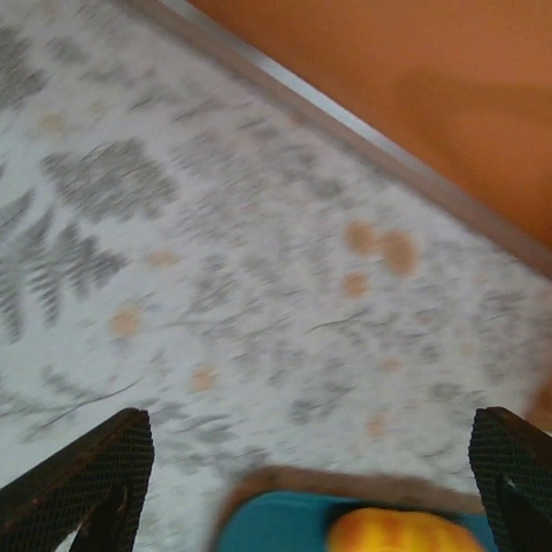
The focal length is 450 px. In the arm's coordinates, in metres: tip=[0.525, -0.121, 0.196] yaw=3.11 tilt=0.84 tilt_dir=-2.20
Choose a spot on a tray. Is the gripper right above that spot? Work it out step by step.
Tray: pixel (269, 524)
Going straight down, the gripper lands at: (135, 393)
Error right in the picture ≈ 0.083 m
Error up in the picture ≈ -0.081 m
Picture right, in the arm's axes = (cos(yaw), sin(yaw)) = (cos(3.11), sin(3.11)) = (-1.000, 0.032)
Picture up, in the arm's axes = (-sin(yaw), cos(yaw)) = (-0.032, -1.000)
Move = error right * picture right + error up * picture up = 0.083 * (-1.000, 0.032) + (-0.081) * (-0.032, -1.000) = (-0.080, 0.084) m
Goal = tip + move = (0.525, -0.121) + (-0.080, 0.084) = (0.445, -0.037) m
Length of the move = sqrt((-0.080)^2 + 0.084^2) = 0.116 m
Lined up (within 0.02 m)? 0.116 >= 0.02, so no
